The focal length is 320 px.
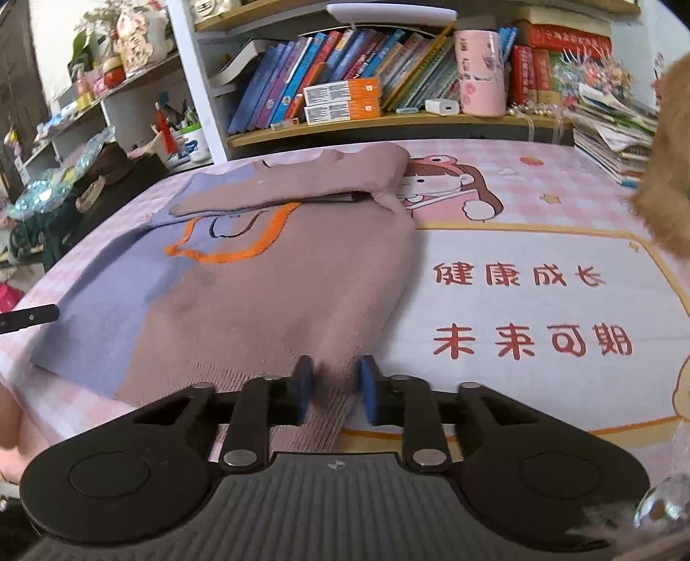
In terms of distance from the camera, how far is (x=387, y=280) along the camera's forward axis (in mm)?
205

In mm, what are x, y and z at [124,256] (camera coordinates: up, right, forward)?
(39, -267, 349)

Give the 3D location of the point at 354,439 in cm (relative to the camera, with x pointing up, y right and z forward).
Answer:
(-6.7, 0.9, 13.0)

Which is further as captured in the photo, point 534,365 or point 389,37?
point 389,37

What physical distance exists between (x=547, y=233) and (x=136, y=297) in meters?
0.376

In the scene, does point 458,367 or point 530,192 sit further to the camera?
point 530,192

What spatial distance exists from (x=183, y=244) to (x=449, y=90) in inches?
21.45

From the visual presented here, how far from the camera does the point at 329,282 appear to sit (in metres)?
0.225

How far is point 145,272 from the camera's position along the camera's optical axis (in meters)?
0.292

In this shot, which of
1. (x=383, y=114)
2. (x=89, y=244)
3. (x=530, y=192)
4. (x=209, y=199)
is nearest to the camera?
(x=530, y=192)

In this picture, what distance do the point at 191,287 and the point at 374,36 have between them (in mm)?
572

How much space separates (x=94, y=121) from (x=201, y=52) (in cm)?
68.2

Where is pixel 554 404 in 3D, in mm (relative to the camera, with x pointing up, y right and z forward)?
(-59, 111, 126)

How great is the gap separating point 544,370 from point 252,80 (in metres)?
0.742

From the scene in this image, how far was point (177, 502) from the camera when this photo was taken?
4.1 centimetres

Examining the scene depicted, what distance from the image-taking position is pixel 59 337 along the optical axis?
0.249 metres

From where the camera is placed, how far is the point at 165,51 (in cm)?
51.4

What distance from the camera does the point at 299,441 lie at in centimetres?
12.3

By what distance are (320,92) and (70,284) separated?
544 millimetres

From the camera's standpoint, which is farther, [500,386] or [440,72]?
[440,72]

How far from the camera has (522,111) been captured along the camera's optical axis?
469 mm

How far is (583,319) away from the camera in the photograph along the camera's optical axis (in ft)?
0.525

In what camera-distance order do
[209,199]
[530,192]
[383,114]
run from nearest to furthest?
[530,192] → [209,199] → [383,114]
